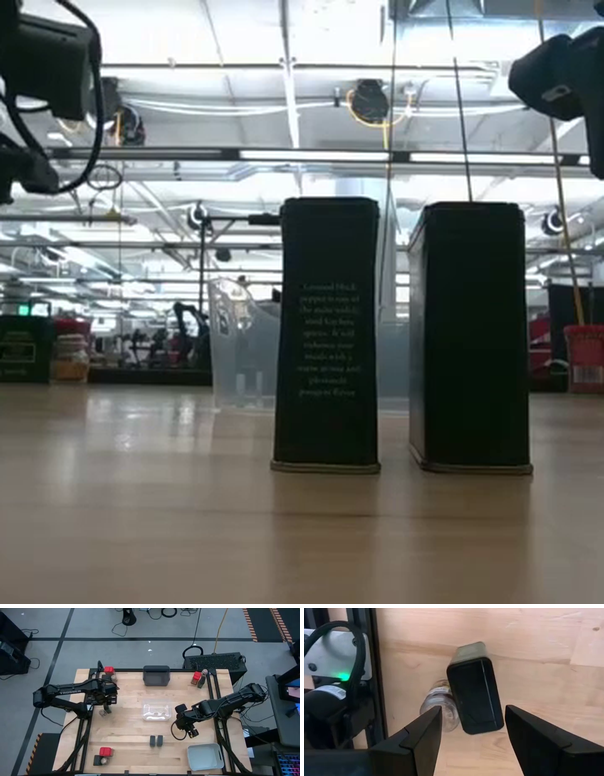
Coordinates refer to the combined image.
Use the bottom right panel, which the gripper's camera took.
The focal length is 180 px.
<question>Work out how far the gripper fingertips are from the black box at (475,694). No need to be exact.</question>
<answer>2 centimeters.</answer>
